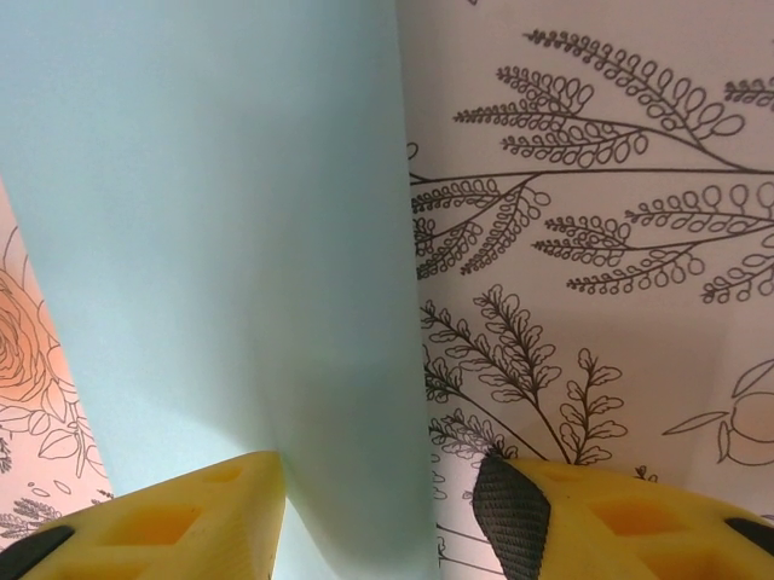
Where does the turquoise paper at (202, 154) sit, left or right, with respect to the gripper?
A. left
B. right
A
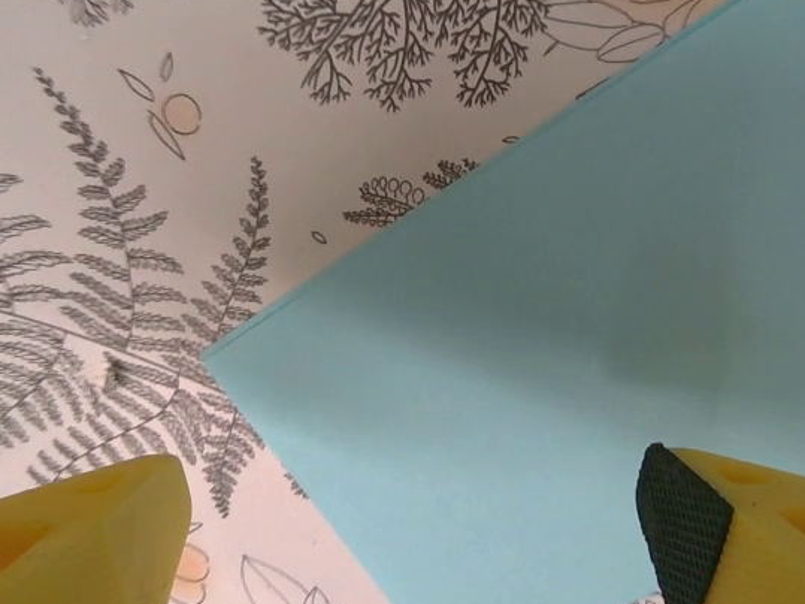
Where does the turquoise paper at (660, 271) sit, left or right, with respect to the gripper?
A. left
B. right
B
